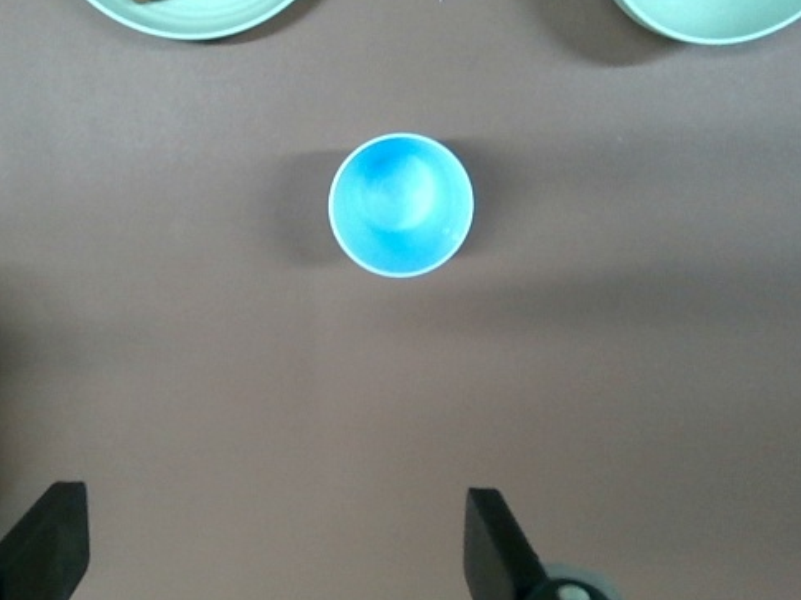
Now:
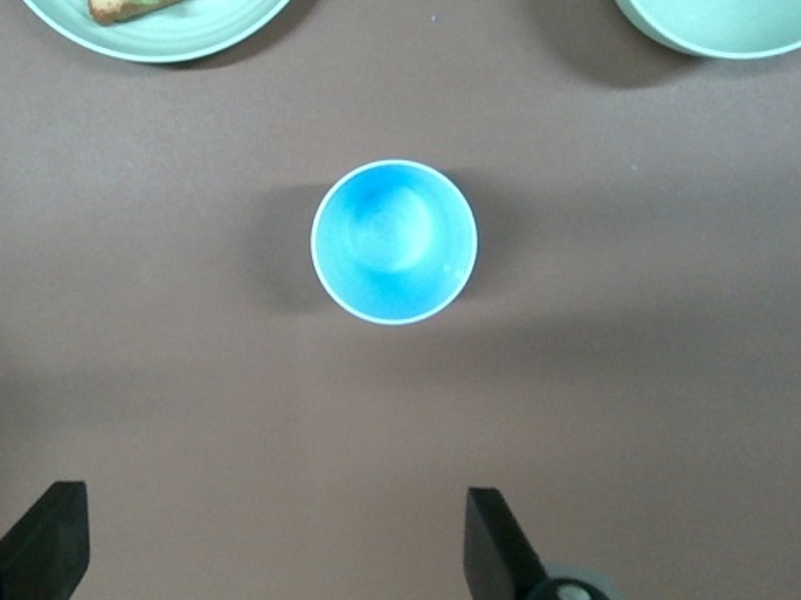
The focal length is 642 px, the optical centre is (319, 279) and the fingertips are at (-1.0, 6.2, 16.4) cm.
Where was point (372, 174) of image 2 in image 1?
[383, 145]
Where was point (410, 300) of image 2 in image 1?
[414, 255]
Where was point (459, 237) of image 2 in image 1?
[458, 201]
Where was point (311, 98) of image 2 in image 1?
[328, 72]
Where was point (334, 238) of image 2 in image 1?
[348, 201]
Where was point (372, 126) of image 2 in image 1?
[383, 98]
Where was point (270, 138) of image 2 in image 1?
[290, 108]
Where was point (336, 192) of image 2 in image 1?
[350, 161]
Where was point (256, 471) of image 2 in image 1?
[274, 411]
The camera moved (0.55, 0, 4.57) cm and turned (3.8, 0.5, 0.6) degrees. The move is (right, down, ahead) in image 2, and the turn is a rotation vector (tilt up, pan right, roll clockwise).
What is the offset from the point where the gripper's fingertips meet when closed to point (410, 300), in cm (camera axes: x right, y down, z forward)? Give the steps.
Match in image 1: (414, 255)
Lens distortion: small
Corrected for the turn = (414, 255) rotated by (-3.8, -0.5, -0.6) degrees = (408, 297)
Parallax in y = 297 - 300 = -3 px, too small to triangulate
Depth by eye ~ 33.4 cm
Right of the camera = (x - centre x) * depth / focal length = (410 - 319) * 33.4 / 642 = 4.7 cm
Down from the camera = (y - centre y) * depth / focal length = (300 - 279) * 33.4 / 642 = 1.1 cm
From the fingertips = (right, down, depth) - fingertips = (4.7, 1.1, 33.4) - (-1.0, 6.2, 16.4) = (5.7, -5.1, 17.0) cm
Between the fingers? no
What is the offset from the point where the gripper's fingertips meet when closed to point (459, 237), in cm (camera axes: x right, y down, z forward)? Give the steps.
Match in image 1: (458, 201)
Lens distortion: small
Corrected for the turn = (458, 201) rotated by (-3.8, -0.5, -0.6) degrees = (451, 243)
Parallax in x = 451 - 459 = -8 px, too small to triangulate
Depth by eye ~ 31.9 cm
Right of the camera = (x - centre x) * depth / focal length = (459 - 319) * 31.9 / 642 = 7.0 cm
Down from the camera = (y - centre y) * depth / focal length = (237 - 279) * 31.9 / 642 = -2.1 cm
From the fingertips = (right, down, depth) - fingertips = (7.0, -2.1, 31.9) - (-1.0, 6.2, 16.4) = (8.0, -8.3, 15.5) cm
Between the fingers? no
